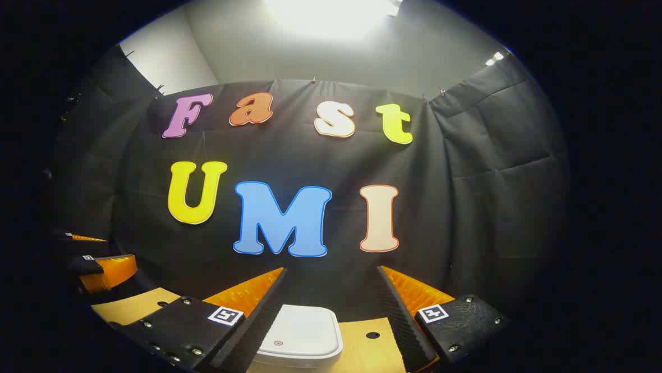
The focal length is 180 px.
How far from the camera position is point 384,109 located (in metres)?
0.799

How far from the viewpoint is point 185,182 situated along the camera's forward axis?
54.8cm

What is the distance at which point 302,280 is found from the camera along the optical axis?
55.8 cm

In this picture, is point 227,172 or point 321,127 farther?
point 321,127

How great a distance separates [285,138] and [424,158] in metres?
0.636

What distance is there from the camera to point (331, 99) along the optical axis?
76.6 cm

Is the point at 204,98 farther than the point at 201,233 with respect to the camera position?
Yes

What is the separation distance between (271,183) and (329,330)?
54.3cm

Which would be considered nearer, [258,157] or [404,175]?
[258,157]

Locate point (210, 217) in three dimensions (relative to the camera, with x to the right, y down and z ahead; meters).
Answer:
(-0.446, 0.124, 0.544)

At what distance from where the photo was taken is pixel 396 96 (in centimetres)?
85.5

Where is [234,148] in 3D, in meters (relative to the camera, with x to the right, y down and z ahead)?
(-0.380, -0.177, 0.626)

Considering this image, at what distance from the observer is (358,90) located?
81.2 cm

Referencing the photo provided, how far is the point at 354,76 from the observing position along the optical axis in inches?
34.25

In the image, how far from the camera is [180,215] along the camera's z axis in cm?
51.2

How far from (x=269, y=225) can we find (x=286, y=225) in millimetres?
63

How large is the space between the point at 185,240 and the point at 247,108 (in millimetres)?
687
